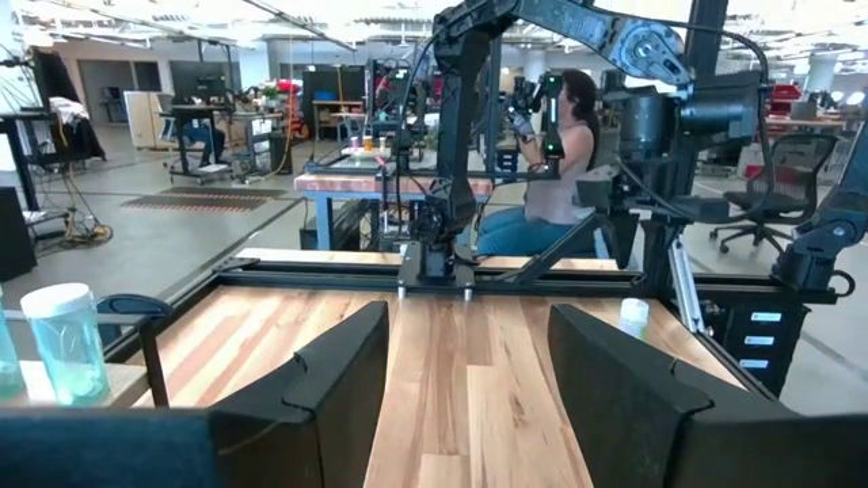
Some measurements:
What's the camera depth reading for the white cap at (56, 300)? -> Maybe 21.7 centimetres.
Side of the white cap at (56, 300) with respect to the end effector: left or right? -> Looks like left.
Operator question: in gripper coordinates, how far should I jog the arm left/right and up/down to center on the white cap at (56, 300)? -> The gripper should go 20.0 centimetres to the left and 4.3 centimetres down.
